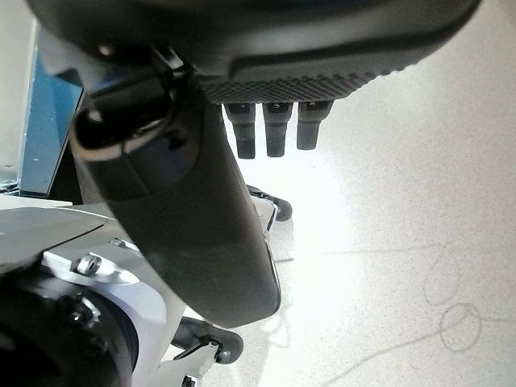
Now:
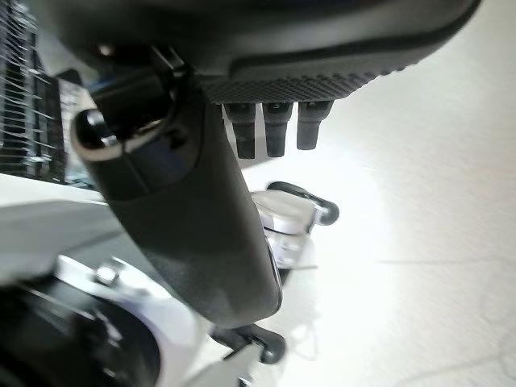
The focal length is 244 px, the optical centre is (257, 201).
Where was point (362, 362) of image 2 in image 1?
[314, 353]
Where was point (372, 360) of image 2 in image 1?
[322, 350]
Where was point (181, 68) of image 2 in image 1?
on the gripper
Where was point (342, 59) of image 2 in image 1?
on the gripper
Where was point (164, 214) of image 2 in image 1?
on the gripper
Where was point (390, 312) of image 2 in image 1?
[339, 304]
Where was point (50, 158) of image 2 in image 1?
out of view
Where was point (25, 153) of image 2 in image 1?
out of view
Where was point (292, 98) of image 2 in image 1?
on the gripper
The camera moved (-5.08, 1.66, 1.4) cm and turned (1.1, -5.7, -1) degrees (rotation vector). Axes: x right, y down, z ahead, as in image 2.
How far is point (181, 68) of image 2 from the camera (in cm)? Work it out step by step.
Same point in image 1: it moves with the camera, so can't triangulate
Estimated depth: about 5.2 cm
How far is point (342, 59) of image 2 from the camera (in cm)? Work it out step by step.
Same point in image 1: it moves with the camera, so can't triangulate
Estimated depth: about 5.5 cm
